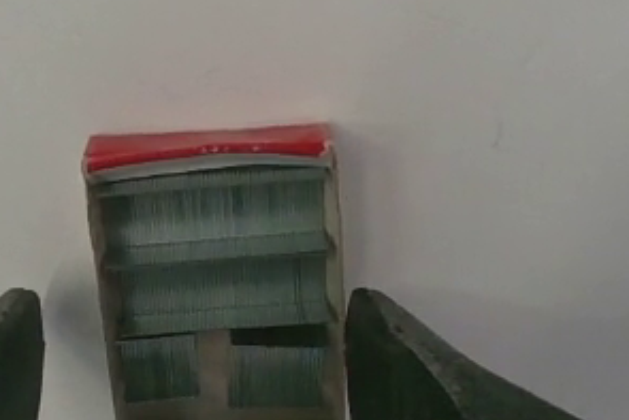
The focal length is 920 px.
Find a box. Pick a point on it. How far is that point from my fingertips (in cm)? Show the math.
Where the fingertips would meet: at (190, 311), depth ≈ 14.9 cm
Box: at (210, 199), depth ≈ 13.7 cm
Forward = object depth − fingertip depth = 13.7 − 14.9 = -1.2 cm
Right of the fingertips ≈ 0.3 cm
Down from the fingertips ≈ -1.8 cm
Distance = √(forward² + right² + down²) = √((-1.2)² + 0.3² + (-1.8)²) = 2.2 cm
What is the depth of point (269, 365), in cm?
14.6
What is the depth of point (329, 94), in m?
0.14
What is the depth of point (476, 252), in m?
0.15
